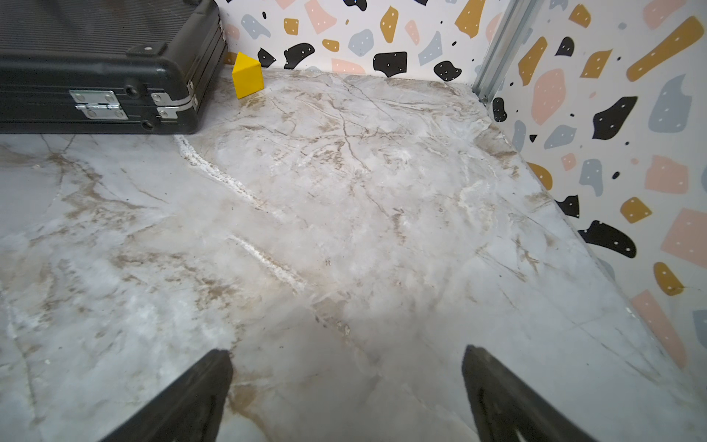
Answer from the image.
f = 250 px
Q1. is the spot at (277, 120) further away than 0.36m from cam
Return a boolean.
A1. False

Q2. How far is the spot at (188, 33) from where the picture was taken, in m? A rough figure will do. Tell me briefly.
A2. The depth of the spot at (188, 33) is 0.25m.

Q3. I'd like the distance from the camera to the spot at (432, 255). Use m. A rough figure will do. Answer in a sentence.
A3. Relative to the camera, the spot at (432, 255) sits at a depth of 0.20m.

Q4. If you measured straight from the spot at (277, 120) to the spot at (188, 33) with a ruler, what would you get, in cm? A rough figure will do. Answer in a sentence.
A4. From the spot at (277, 120) to the spot at (188, 33) it is 11cm.

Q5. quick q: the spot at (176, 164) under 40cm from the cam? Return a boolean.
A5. True

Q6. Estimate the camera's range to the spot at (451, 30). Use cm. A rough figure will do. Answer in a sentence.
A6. Relative to the camera, the spot at (451, 30) sits at a depth of 37cm.

